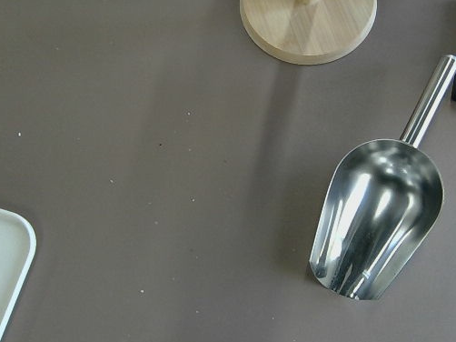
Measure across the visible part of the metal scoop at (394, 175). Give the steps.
Real size ≈ 23.7 cm
Opposite edges: (337, 291), (454, 56)
Size in the image = √((454 - 337)² + (291 - 56)²) = 263 px
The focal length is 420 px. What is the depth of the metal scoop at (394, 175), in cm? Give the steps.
Distance from the camera = focal length · real size / size in the image = 420 · 23.7 / 263 = 37.8 cm
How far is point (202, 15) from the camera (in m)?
0.470
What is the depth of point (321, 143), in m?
0.427
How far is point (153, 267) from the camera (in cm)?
39.7
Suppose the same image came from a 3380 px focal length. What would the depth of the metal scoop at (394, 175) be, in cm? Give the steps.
Distance from the camera = focal length · real size / size in the image = 3380 · 23.7 / 263 = 304.6 cm
